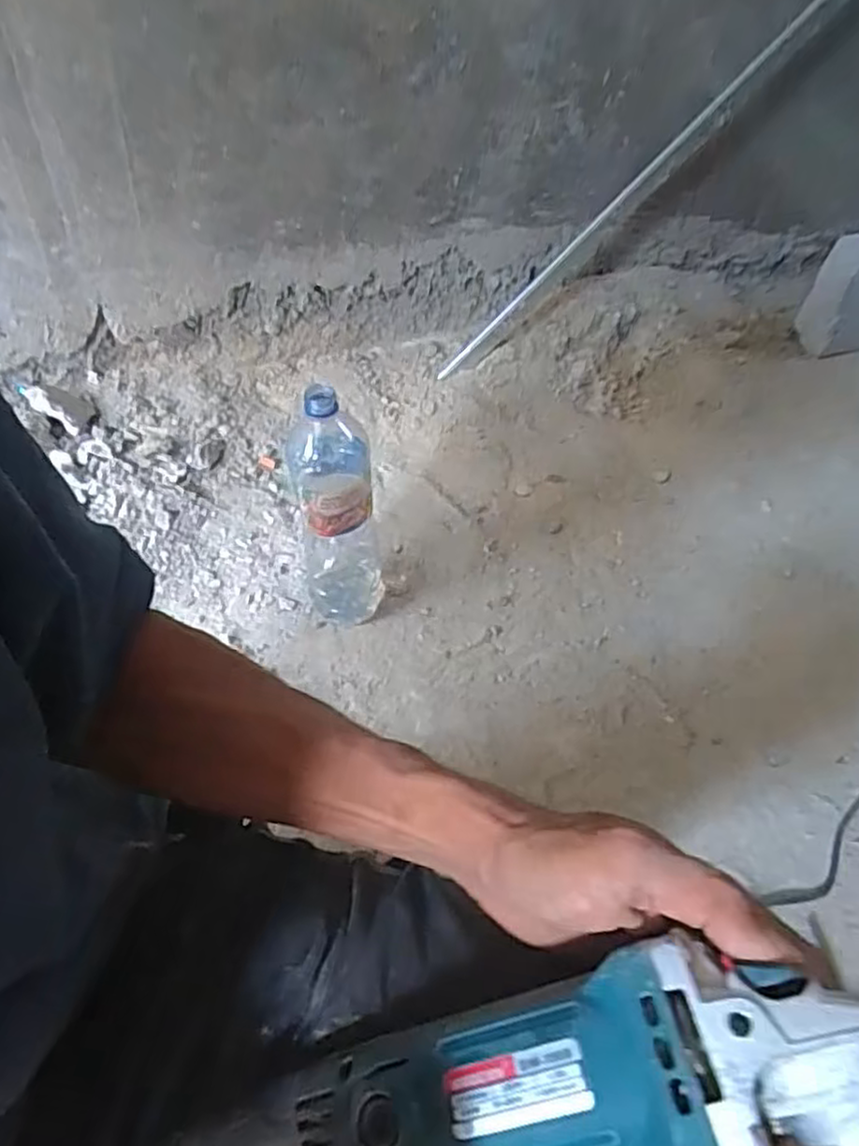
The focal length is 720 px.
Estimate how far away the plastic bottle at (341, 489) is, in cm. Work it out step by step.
Opposite edges: (320, 384), (347, 624)
Physical span ≈ 25.8 cm
Apparent span = √((347 - 320)² + (624 - 384)²) = 242 px
Depth = focal length × physical span / apparent span = 720 × 25.8 / 242 = 76.8 cm
